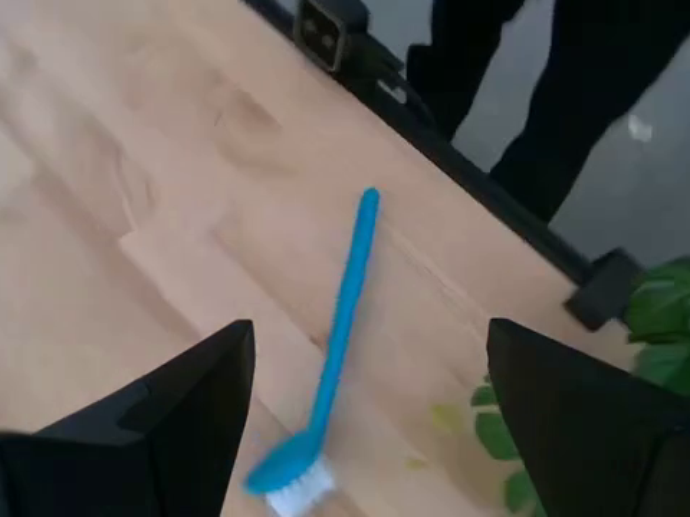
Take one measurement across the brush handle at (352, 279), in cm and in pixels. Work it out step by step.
True size: about 16.0 cm
Edges: (315, 437), (374, 188)
Apparent size = sqrt((374 - 315)^2 + (437 - 188)^2) = 256 px
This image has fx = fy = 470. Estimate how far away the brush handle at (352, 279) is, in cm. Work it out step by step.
Depth = focal length * true size / apparent size = 470 * 16.0 / 256 = 29.4 cm
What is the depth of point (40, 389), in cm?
27.1
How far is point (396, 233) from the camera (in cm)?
31.6
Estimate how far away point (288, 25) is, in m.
0.368
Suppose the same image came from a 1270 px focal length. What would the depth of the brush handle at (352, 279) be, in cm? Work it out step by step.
Depth = focal length * true size / apparent size = 1270 * 16.0 / 256 = 79.4 cm
